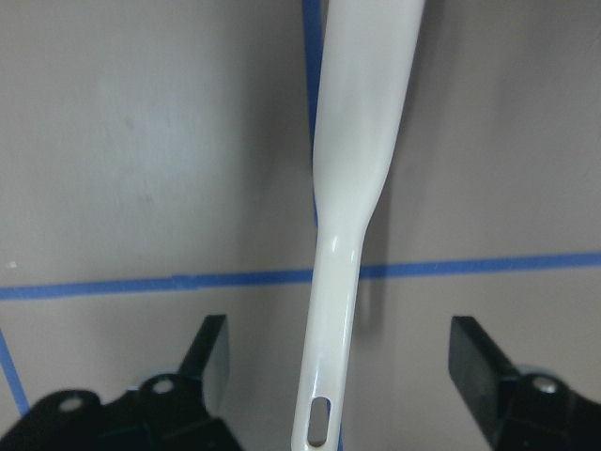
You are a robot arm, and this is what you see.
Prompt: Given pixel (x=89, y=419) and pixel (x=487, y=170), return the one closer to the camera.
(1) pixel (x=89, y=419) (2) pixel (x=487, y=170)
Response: 1

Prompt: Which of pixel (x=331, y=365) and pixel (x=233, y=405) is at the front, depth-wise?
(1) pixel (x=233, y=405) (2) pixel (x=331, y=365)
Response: 2

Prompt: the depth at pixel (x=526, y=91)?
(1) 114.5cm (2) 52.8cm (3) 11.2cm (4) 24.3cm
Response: 4

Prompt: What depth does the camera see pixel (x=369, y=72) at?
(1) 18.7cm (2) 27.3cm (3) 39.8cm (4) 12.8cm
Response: 1

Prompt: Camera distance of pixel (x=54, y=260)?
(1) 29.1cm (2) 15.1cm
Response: 1

